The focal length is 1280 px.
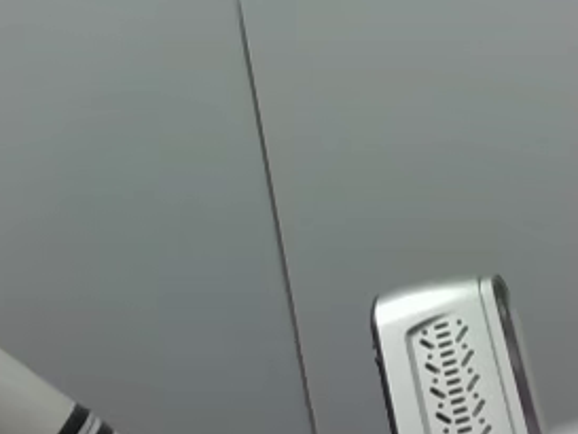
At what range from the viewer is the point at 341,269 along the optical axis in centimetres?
85.4

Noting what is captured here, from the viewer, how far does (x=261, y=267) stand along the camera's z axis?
0.852m

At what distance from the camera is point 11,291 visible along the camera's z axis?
2.750 feet

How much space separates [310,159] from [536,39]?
0.572 feet

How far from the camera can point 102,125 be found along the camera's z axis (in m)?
0.844

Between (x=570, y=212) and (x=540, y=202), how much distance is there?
0.021 m

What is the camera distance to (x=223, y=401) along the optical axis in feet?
2.785

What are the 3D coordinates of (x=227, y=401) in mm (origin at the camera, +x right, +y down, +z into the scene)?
(-40, 121, 849)

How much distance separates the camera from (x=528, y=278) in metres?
0.862

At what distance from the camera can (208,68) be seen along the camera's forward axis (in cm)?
84.9

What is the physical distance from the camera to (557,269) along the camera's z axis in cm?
86.3

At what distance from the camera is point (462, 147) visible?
0.859 metres

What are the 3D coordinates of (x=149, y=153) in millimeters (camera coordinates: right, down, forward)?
(-92, -42, 846)

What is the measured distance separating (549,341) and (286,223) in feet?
0.636

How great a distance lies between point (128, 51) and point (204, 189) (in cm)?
10.4

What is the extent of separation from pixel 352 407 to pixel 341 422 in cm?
1.2

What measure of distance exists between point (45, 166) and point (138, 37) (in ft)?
0.343

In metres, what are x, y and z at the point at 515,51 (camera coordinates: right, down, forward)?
(0.153, -0.112, 0.861)
